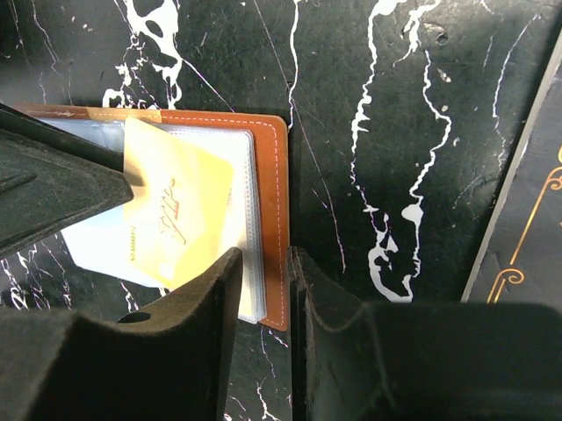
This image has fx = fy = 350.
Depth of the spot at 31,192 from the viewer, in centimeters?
about 13 cm
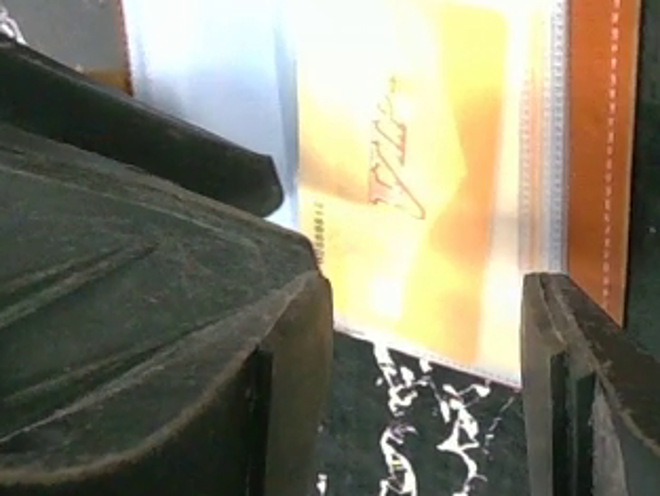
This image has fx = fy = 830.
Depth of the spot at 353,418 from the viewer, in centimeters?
about 25 cm
